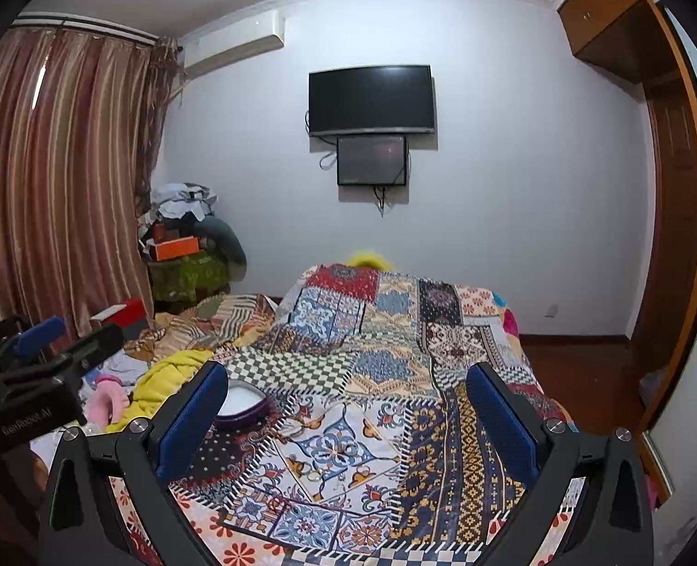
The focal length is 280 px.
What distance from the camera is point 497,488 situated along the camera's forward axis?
0.213 m

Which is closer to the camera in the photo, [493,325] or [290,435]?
[290,435]

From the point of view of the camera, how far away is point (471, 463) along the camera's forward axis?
0.855 feet

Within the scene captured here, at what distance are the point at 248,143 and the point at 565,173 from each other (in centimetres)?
204.8

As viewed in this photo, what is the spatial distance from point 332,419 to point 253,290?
1.726 metres

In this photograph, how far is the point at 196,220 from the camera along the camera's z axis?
5.110ft

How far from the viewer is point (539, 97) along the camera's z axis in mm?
1144

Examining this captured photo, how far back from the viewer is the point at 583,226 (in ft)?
4.304

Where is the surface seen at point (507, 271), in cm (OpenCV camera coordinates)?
(97.0, -7.0, 154.1)

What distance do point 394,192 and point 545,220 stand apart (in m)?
0.949

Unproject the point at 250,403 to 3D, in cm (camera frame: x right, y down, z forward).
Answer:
(-16.3, 20.1, 42.5)

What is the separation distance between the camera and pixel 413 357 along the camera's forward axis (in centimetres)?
61.6

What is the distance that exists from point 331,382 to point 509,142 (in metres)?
1.601

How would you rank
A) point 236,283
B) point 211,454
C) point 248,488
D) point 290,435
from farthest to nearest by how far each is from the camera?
point 236,283, point 290,435, point 211,454, point 248,488

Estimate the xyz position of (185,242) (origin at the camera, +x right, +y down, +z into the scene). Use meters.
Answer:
(-0.975, -0.245, 1.486)

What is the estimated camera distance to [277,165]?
166.4 cm

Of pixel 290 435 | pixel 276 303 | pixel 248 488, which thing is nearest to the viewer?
pixel 248 488

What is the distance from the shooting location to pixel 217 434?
365mm

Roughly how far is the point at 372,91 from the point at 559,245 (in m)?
1.444

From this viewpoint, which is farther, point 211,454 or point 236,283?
point 236,283

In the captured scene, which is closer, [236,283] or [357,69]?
[357,69]

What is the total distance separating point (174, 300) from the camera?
1.606 m

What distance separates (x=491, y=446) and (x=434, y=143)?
5.043ft
